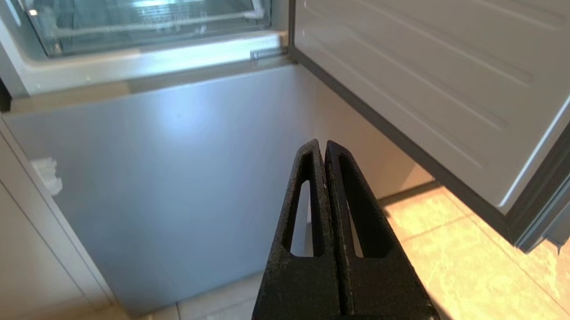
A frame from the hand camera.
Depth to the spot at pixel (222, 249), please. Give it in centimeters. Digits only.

106.6

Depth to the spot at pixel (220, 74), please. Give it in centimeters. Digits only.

72.9

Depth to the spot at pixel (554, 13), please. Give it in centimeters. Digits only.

28.0

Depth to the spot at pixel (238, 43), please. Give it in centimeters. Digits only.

75.8

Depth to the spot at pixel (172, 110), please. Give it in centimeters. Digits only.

71.9

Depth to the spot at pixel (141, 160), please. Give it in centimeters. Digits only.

76.2

